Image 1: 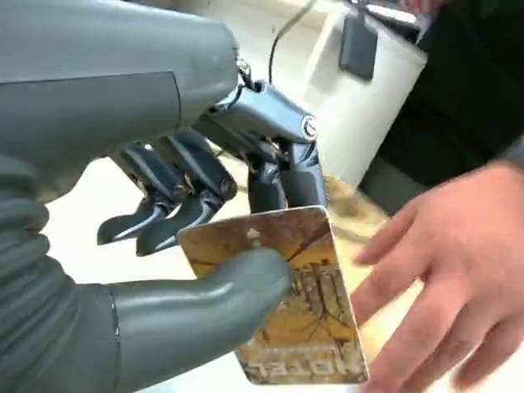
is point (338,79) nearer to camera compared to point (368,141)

Yes.

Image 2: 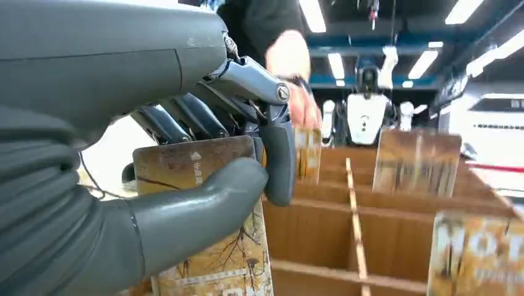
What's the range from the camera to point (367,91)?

212.5 centimetres.

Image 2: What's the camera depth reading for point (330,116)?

218.9 centimetres.

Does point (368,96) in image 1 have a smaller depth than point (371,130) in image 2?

Yes.

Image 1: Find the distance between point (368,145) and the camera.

60.7 centimetres.

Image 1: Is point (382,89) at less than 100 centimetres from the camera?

Yes.

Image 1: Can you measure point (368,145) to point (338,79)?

15.1 centimetres.

